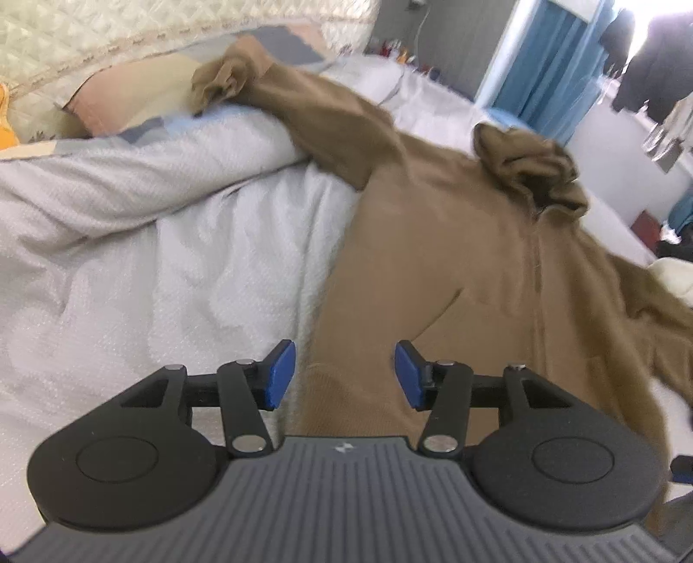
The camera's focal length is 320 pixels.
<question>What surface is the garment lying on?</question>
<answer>It is lying on a bed with a pale, textured cover.</answer>
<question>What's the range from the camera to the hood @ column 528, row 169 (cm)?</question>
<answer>The distance from the camera to the hood @ column 528, row 169 is 55.3 centimetres.</answer>
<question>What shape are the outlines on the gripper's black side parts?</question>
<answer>Oval</answer>
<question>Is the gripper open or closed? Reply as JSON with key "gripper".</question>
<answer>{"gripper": "open"}</answer>
